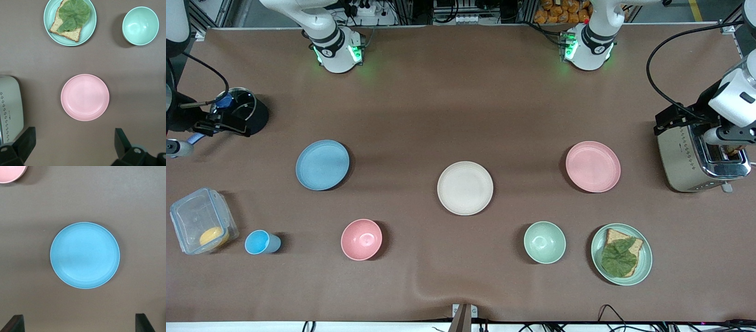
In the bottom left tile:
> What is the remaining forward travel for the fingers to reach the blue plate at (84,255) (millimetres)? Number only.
405
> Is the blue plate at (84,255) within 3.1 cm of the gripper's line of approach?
Yep
